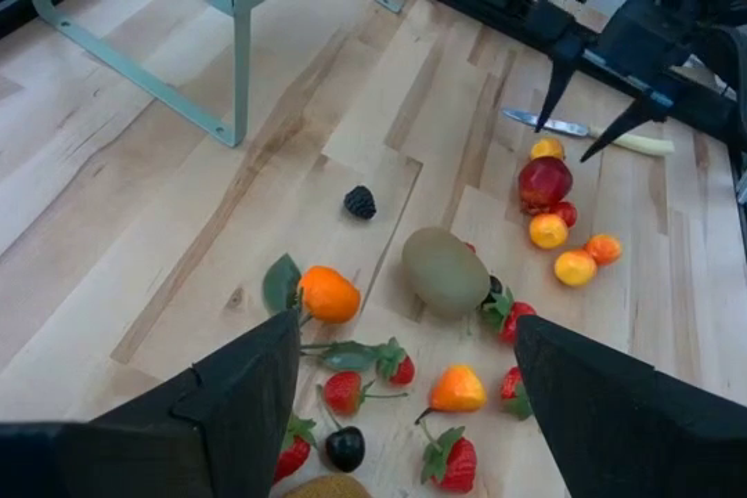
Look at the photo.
Pushing the leaf near 284,274 in a straight line until it touches the kiwi near 446,274: which way does the leaf near 284,274 travel in the camera's view, left or right?
A. left B. right
Answer:
B. right
After img = np.fliplr(img), which side of the orange near 329,292 is the kiwi near 446,274 on, left or right?
A. left B. right
Answer:
A. left
